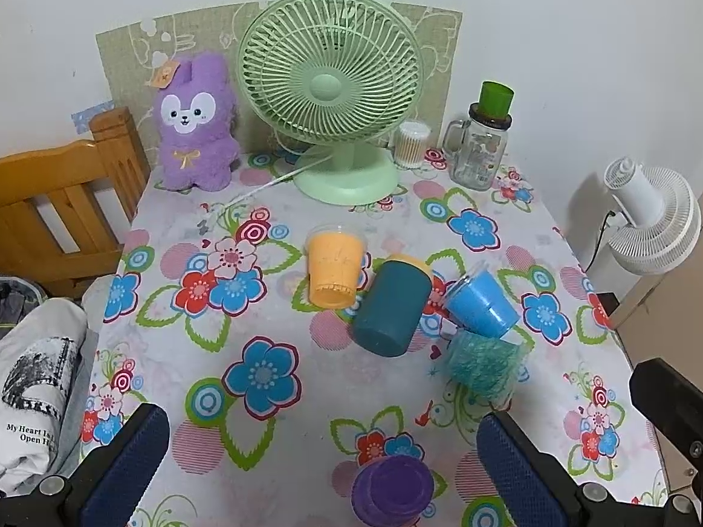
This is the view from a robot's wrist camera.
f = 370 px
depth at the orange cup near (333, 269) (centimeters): 41.2
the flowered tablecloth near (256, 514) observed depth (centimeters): 31.0
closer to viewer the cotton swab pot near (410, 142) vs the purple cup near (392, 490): purple cup
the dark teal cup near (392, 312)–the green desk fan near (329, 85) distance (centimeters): 25.6
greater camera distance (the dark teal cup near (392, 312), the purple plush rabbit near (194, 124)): purple plush rabbit
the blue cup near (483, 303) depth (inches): 15.2
